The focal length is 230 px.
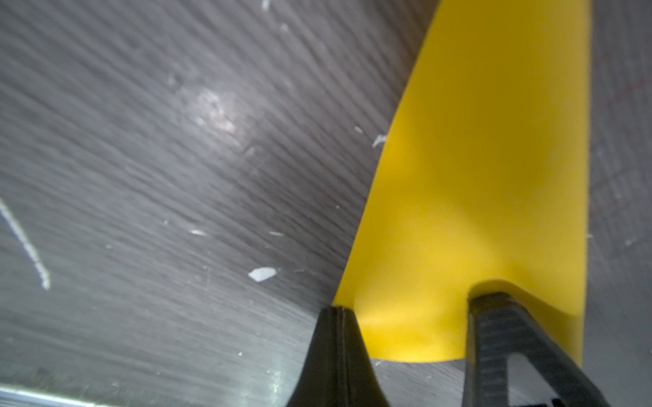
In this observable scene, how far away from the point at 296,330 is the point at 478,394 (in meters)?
0.072

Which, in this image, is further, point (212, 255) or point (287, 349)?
point (287, 349)

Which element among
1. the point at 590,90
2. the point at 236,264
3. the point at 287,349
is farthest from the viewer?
the point at 287,349

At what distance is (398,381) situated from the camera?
5.30 inches

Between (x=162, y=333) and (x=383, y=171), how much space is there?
108 mm

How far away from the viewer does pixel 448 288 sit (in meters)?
0.081

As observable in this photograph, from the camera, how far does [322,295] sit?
8.8 cm

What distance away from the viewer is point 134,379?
0.114m

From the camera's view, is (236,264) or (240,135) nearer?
(240,135)

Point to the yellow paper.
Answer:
[476, 158]

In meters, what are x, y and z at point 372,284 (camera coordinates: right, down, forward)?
(0.015, 0.029, 0.081)

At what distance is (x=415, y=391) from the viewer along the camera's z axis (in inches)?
5.70

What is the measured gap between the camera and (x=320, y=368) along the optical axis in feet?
0.213

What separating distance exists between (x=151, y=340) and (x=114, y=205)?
0.222 feet

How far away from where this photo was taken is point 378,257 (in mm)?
75

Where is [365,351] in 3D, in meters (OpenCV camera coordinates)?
(0.011, 0.046, 0.071)

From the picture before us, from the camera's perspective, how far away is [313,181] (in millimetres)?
61

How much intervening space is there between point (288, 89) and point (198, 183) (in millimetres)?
33
